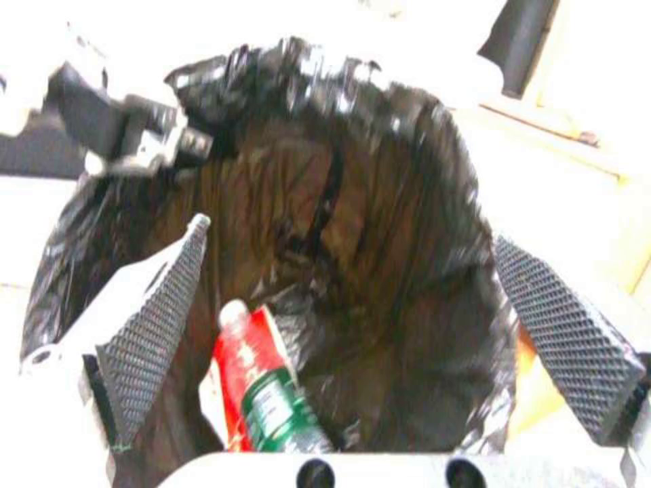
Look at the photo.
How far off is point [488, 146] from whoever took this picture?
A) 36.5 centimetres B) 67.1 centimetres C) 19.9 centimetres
B
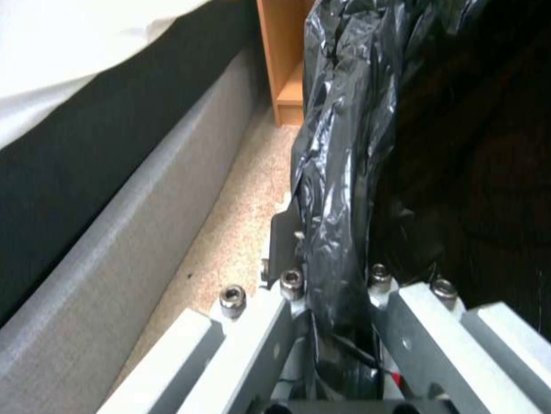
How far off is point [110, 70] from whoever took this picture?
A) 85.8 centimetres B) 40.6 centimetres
B
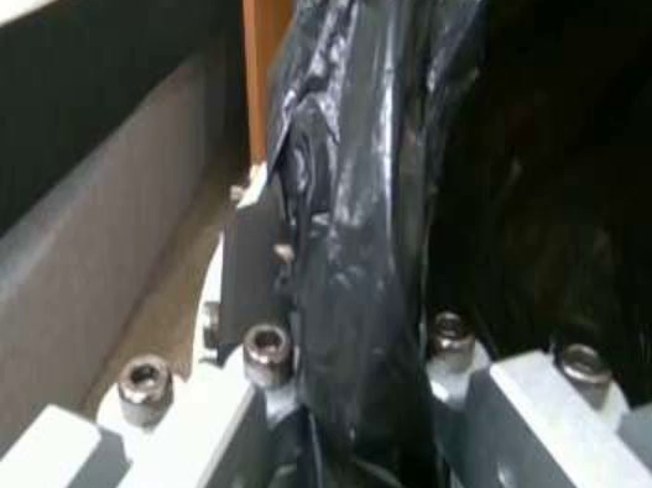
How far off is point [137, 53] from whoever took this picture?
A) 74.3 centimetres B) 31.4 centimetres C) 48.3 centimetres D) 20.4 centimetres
C
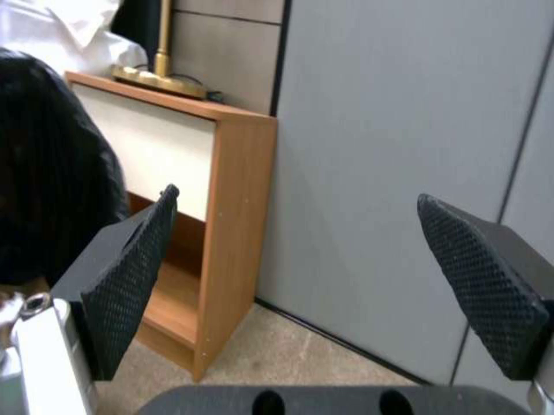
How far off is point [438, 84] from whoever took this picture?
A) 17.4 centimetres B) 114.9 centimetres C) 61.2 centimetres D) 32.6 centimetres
C
